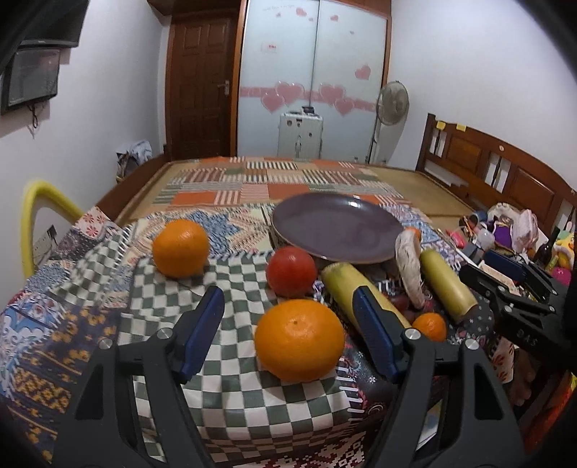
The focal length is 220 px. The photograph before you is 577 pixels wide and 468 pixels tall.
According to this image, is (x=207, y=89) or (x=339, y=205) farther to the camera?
(x=207, y=89)

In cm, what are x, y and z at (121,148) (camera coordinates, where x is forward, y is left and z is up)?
(140.7, 145.5, 73.2)

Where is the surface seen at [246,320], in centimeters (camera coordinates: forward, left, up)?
(18.1, 3.7, -7.7)

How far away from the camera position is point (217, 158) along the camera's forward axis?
126.3 cm

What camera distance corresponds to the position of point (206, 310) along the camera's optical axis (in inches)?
3.37

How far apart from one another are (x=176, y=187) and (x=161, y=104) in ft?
6.792

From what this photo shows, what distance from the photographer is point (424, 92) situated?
1.343 metres

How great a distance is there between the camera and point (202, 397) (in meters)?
0.116

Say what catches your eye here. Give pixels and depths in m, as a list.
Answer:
- large orange (299, 340): 0.123 m
- red tomato (291, 272): 0.194 m
- peeled pomelo segment (409, 268): 0.203 m
- purple plate (335, 225): 0.322 m

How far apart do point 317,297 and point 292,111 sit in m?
1.879

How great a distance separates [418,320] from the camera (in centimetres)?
15.6

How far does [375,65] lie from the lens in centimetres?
169.8

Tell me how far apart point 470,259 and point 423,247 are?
0.414 m

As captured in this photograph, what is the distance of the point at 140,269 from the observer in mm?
212

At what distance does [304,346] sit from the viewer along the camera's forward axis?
12.1 cm

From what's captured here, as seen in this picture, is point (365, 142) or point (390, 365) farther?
point (365, 142)

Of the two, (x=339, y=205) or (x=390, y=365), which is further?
(x=339, y=205)

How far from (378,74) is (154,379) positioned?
2.604 meters
